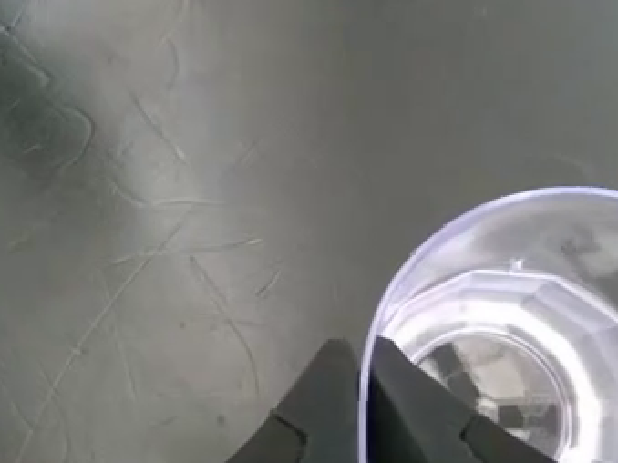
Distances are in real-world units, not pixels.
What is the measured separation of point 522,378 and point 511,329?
0.012m

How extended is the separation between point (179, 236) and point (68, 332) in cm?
4.6

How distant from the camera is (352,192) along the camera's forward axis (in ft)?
0.618

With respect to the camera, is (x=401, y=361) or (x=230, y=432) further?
(x=230, y=432)

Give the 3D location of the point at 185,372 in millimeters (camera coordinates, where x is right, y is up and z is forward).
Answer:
(-37, -43, 176)

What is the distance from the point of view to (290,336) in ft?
0.581

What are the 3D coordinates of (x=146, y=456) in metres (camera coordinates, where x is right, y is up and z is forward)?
(-0.048, -0.067, 0.170)

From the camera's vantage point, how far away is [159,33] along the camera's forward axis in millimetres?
210

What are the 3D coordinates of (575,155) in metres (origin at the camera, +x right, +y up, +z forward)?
(0.083, 0.023, 0.187)

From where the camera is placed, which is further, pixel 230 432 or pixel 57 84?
pixel 57 84

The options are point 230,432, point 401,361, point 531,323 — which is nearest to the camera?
point 401,361

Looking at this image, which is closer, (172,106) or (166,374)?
(166,374)

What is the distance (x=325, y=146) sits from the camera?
193 millimetres

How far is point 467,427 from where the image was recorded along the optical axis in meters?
0.070

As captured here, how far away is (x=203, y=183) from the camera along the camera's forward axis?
0.193 meters

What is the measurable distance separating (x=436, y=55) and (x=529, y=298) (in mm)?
100

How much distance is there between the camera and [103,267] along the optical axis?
187mm

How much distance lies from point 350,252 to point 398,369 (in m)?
0.094

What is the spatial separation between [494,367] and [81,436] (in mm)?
121

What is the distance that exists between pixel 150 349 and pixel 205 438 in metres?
0.032

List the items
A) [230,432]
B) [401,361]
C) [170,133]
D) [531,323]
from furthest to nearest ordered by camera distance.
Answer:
[170,133]
[230,432]
[531,323]
[401,361]

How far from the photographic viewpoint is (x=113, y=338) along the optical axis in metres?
0.180

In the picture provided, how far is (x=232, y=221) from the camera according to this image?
0.618ft
